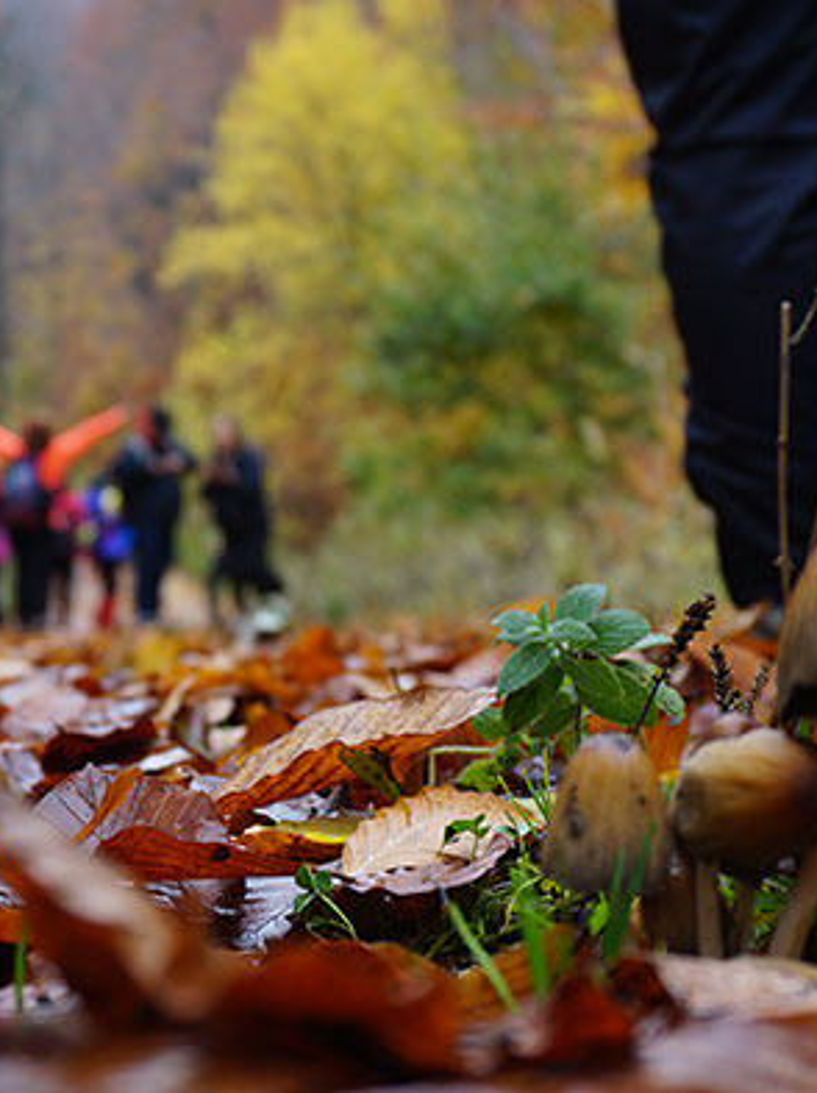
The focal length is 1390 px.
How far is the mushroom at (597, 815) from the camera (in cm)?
68.4
